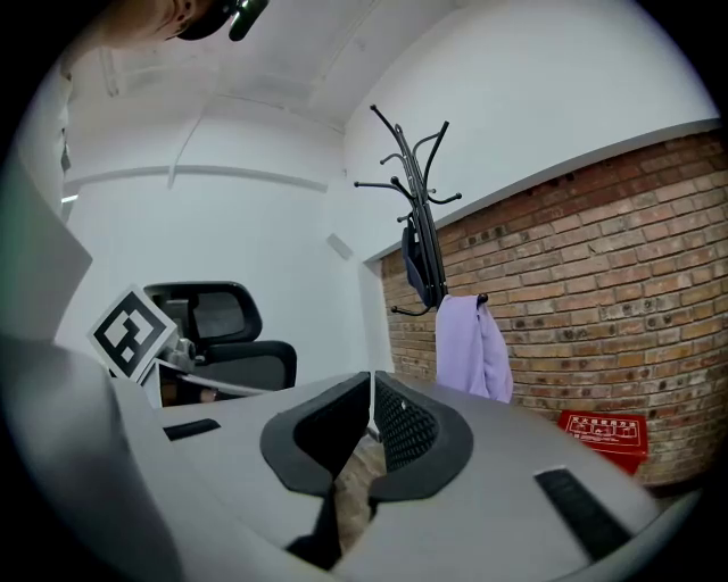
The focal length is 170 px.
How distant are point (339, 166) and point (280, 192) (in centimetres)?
64.4

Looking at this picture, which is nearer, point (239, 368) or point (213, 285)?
point (213, 285)

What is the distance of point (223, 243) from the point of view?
0.87 metres

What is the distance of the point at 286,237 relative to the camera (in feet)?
3.65

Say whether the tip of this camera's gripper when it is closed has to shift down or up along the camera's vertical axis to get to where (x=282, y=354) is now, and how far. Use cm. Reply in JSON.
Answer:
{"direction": "down", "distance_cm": 11.8}

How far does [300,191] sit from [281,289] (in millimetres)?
806

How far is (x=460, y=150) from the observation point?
1.925 feet

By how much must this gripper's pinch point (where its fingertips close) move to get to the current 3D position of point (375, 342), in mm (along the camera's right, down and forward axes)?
(53, 327, 1108)

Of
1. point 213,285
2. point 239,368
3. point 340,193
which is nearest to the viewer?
point 213,285

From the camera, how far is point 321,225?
127.7cm

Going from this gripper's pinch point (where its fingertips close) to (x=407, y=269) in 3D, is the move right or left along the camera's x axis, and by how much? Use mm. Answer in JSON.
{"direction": "right", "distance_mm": 119}

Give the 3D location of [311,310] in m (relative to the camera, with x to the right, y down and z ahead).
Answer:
(-0.396, 0.139, 1.123)

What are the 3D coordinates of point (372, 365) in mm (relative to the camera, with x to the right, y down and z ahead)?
(21, 538, 1172)

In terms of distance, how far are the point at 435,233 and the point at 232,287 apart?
54.3cm

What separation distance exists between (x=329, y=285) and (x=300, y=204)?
686 mm

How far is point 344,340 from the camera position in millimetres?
1198

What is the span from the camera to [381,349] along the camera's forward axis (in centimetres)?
122.8

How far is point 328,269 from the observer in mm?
1247

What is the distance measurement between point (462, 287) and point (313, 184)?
4.418 feet

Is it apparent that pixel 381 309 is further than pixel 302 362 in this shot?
Yes

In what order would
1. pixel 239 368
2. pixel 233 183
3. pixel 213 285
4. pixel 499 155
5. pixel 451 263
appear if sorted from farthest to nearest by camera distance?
1. pixel 233 183
2. pixel 451 263
3. pixel 499 155
4. pixel 239 368
5. pixel 213 285

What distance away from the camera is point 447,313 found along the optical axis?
14.95 inches

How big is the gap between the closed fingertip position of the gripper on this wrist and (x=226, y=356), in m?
0.41

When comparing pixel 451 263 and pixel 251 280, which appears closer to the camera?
pixel 451 263

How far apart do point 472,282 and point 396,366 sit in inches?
31.82

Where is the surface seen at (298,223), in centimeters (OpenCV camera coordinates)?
(-52.8, -50.0, 117.6)

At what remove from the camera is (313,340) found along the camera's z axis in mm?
1091
